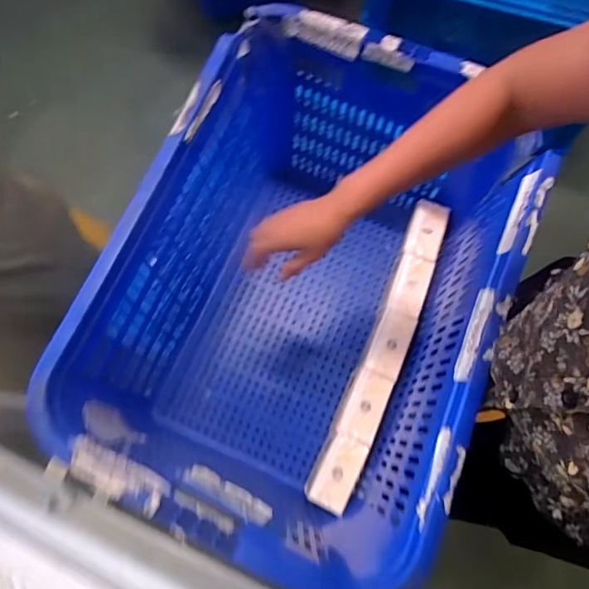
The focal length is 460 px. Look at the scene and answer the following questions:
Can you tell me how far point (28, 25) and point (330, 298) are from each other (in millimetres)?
1656

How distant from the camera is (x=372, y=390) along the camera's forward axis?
0.807 meters

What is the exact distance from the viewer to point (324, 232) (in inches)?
21.38

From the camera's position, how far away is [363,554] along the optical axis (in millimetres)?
632

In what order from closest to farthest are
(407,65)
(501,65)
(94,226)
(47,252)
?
1. (501,65)
2. (407,65)
3. (47,252)
4. (94,226)

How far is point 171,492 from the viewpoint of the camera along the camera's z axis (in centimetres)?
51.9

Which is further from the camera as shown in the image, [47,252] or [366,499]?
[47,252]

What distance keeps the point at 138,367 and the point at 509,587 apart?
46.78 inches

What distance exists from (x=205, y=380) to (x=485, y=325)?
1.725 ft

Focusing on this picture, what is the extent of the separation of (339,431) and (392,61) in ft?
1.940

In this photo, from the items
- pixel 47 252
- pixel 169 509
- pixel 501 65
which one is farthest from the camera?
pixel 47 252

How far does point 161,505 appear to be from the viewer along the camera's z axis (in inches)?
19.89

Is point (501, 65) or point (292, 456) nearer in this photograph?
point (501, 65)

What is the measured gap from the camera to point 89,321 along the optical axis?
0.593 metres

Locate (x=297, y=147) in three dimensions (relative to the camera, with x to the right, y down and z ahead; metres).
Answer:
(0.006, -0.319, 1.003)

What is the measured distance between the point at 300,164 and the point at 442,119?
0.575 m

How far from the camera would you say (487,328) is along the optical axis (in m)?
0.576

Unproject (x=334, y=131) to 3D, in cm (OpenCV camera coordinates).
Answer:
(7.4, -30.5, 87.0)

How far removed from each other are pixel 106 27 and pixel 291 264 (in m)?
1.719

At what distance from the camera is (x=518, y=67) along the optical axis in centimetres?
41.7

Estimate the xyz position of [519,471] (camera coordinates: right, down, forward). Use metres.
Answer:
(0.251, 0.198, 0.525)

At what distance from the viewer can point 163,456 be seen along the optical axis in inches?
33.04

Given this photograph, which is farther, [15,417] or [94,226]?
[94,226]
